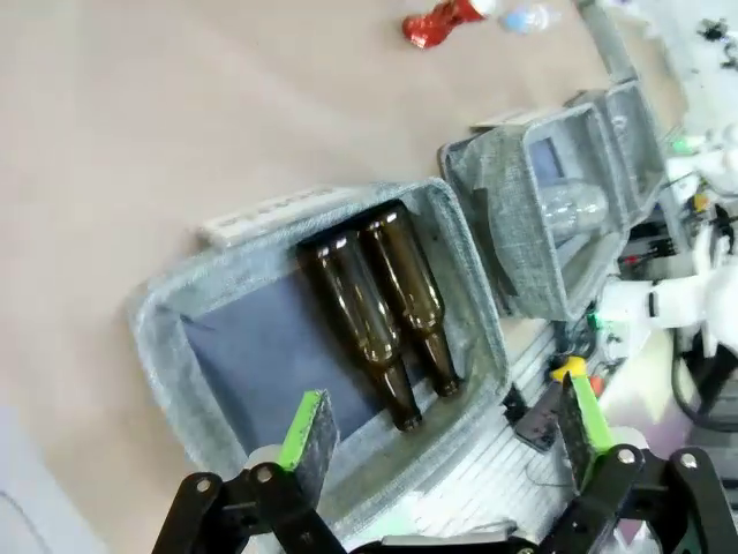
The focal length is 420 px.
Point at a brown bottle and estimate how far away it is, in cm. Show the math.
Pixel: (331, 256)
Edges: (342, 342), (394, 319)
Apparent size = √((394 - 342)² + (342 - 319)²) = 57 px
Physical size ≈ 4.7 cm
Depth = focal length · physical size / apparent size = 420 · 4.7 / 57 = 34.6 cm
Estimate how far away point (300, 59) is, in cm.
36.7
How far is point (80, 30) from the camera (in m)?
0.25
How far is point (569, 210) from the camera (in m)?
0.56
